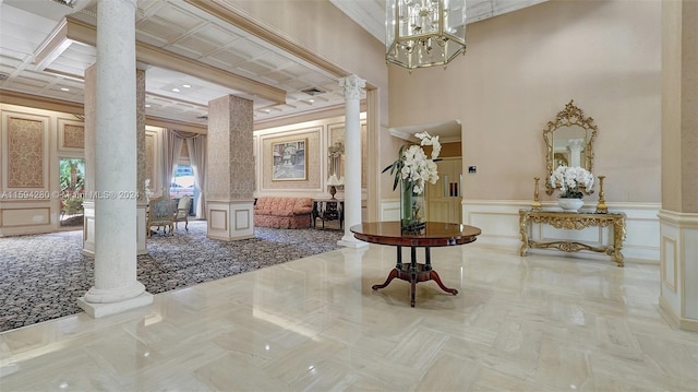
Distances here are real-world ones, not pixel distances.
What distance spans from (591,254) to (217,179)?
7319 mm

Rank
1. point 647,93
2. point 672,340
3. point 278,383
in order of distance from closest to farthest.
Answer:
point 278,383
point 672,340
point 647,93

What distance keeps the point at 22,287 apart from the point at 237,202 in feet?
13.1

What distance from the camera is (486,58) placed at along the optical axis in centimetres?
592

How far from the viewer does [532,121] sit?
5516mm

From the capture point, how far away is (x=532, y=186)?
550 centimetres

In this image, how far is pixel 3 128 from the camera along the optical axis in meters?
7.85

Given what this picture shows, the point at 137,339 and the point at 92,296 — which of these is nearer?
the point at 137,339

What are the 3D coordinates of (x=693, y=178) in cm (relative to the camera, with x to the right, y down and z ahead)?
(257, -13, 241)

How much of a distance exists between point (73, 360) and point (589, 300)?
13.7 ft

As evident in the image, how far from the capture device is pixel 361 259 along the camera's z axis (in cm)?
503

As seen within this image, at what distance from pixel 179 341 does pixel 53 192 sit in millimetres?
9147

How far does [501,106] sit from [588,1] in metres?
1.92

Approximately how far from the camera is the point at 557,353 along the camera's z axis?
82.0 inches

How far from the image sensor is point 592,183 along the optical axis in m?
4.95

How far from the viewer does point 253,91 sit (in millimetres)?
7023

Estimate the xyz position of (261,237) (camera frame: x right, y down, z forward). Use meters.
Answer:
(-2.06, 0.97, 7.57)

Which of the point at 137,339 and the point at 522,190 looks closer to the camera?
the point at 137,339

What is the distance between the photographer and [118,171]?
2896 millimetres

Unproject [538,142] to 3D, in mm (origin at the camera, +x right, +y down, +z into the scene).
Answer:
(3210, -907, 5473)

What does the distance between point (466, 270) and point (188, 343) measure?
11.0ft

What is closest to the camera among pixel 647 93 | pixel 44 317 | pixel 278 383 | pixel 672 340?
pixel 278 383

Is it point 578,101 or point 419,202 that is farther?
point 578,101
